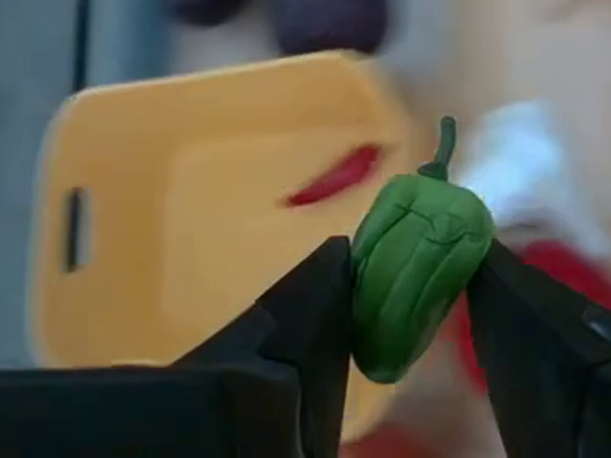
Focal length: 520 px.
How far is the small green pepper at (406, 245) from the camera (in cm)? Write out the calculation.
Physical size ≈ 2.2 cm
Edges: (362, 218), (466, 283)
Size in the image = √((466 − 362)² + (283 − 218)²) = 123 px
Distance from the camera = focal length × physical size ÷ size in the image = 520 × 2.2 ÷ 123 = 9.3 cm
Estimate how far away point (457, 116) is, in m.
0.259
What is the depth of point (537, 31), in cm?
24.6
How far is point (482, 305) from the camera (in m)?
0.093
